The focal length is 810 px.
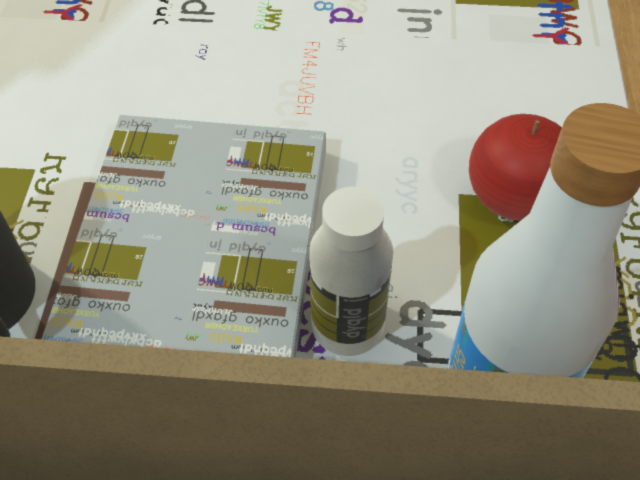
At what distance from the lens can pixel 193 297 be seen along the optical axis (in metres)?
0.470

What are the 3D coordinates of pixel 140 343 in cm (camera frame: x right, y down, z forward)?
(-10.0, 5.8, 45.3)

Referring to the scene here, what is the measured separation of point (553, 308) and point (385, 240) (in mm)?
121

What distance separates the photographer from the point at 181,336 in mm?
456

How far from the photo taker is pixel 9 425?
12.99 inches

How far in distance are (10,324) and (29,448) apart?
14.8cm

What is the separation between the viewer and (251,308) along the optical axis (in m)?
0.466

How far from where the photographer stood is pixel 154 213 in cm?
50.5

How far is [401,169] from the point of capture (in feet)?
1.813

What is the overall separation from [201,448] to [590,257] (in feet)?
0.561

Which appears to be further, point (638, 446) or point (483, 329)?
point (483, 329)

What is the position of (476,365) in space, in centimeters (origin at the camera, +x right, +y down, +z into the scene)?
(6.8, 5.5, 35.5)

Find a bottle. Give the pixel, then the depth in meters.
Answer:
(557, 258), 0.292 meters

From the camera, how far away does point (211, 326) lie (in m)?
0.459

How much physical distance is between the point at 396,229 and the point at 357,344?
9.5cm

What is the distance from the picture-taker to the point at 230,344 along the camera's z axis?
453mm

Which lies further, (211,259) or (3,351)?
(211,259)

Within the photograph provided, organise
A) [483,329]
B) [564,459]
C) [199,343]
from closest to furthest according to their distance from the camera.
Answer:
[564,459], [483,329], [199,343]
